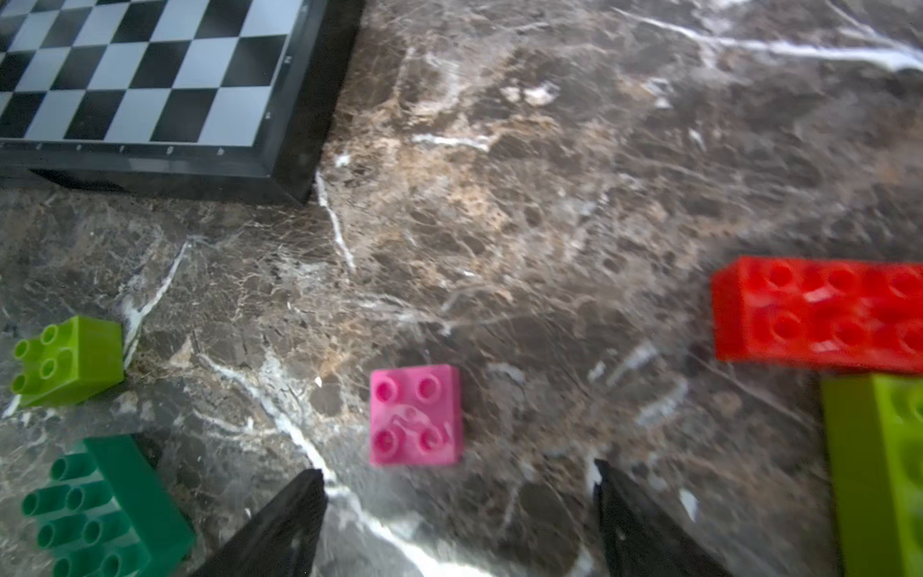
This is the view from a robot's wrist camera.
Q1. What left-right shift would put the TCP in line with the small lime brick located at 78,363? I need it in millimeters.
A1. left 181 mm

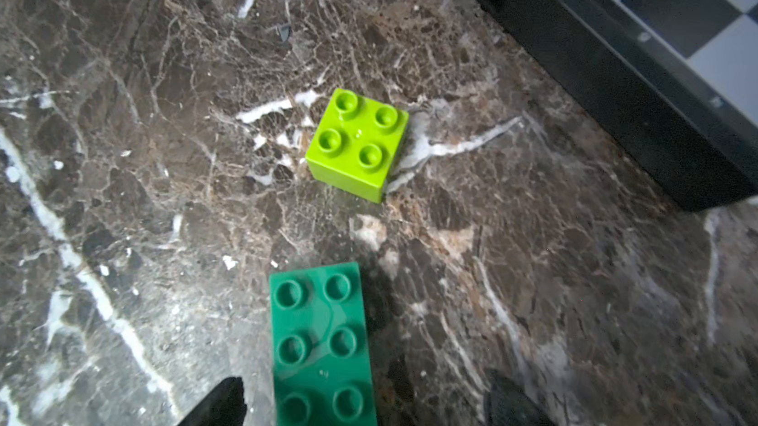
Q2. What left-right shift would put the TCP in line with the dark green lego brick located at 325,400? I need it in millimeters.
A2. left 12 mm

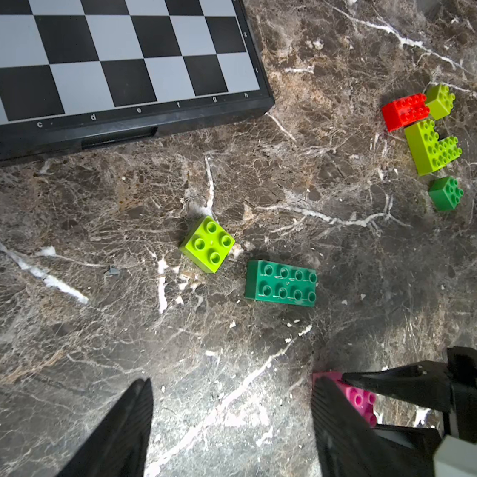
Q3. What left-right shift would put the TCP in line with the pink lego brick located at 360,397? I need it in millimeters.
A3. right 112 mm

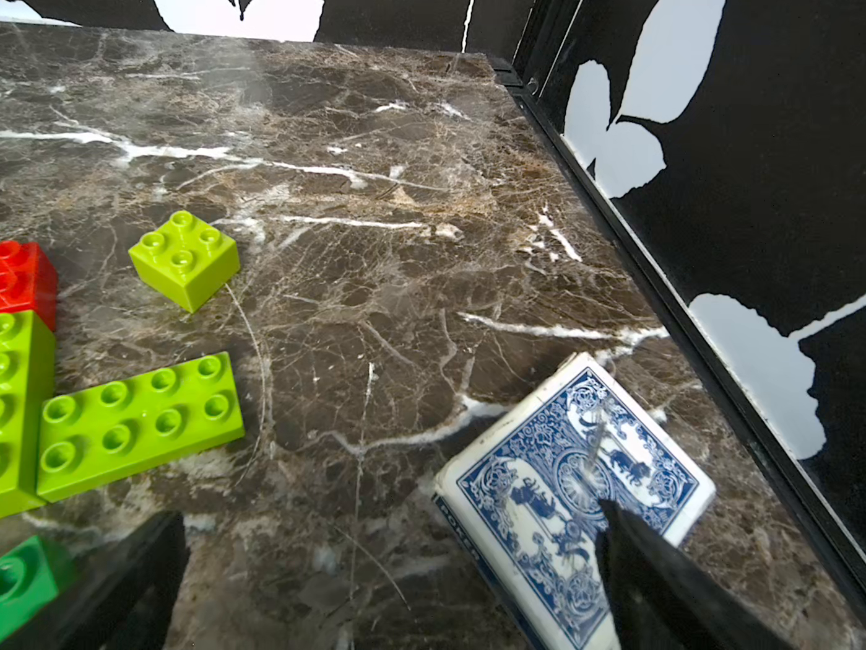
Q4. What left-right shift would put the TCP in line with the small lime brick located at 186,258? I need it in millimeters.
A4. left 90 mm

